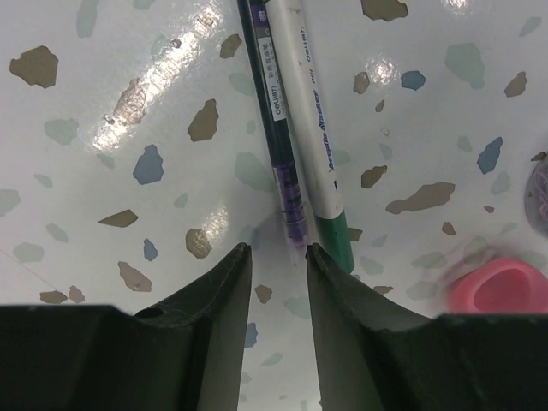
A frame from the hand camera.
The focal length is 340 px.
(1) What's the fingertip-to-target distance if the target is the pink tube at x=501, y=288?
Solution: 9.6 cm
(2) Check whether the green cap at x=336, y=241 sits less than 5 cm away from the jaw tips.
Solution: Yes
